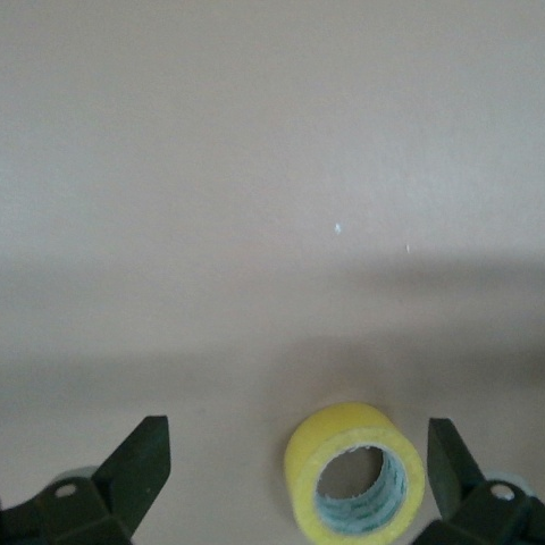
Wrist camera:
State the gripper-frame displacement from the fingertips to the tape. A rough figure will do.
right by 5 cm; down by 15 cm; forward by 19 cm
